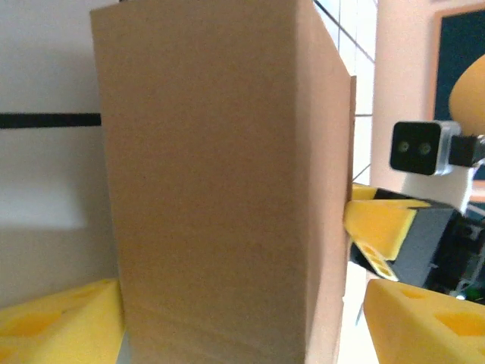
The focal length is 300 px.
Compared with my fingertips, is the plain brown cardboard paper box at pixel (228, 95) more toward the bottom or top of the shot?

The plain brown cardboard paper box at pixel (228, 95) is nearer the top of the shot than the fingertips.

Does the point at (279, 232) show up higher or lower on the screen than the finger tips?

The point at (279, 232) is higher in the image.

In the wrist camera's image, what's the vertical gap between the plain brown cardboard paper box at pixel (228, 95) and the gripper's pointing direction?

Should be 6 centimeters up.

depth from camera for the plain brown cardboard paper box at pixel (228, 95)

I'd estimate 7 centimeters.

